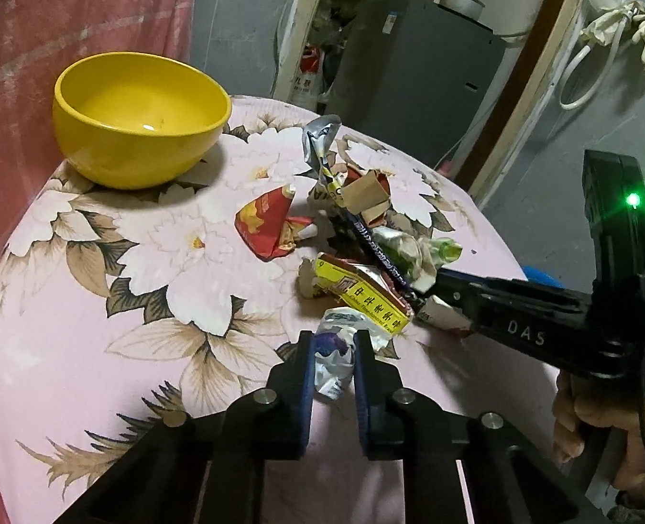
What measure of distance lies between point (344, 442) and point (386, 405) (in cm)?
5.4

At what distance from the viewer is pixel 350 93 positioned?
1.113 metres

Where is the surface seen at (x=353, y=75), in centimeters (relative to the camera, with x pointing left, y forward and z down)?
(-12.9, 108.1, -80.7)

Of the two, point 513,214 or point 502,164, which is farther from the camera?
point 513,214

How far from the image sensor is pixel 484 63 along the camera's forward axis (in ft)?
2.770

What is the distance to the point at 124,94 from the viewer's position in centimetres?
17.8

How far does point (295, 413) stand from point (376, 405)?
2.3 cm

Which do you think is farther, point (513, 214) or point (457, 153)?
point (457, 153)

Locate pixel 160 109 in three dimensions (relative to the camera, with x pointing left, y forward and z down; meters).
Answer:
(0.144, 0.206, -0.135)

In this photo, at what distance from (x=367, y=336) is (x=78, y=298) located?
13.8 cm

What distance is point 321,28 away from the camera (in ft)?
3.767

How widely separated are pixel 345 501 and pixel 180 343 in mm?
102

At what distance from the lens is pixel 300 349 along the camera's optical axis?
0.105 meters

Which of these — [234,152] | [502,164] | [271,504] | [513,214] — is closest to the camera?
[271,504]

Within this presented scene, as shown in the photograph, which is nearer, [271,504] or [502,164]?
[271,504]

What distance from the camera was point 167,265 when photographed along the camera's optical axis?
5.69 inches

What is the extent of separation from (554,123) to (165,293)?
108.0 cm

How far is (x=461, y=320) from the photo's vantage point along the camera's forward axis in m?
0.166

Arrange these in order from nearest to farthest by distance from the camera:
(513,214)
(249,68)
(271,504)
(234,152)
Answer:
1. (271,504)
2. (234,152)
3. (249,68)
4. (513,214)

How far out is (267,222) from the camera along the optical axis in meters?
0.168

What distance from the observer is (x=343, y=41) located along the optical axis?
1184 millimetres

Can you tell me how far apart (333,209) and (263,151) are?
109 millimetres

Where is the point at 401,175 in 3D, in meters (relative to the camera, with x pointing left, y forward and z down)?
(-0.078, 0.274, -0.085)
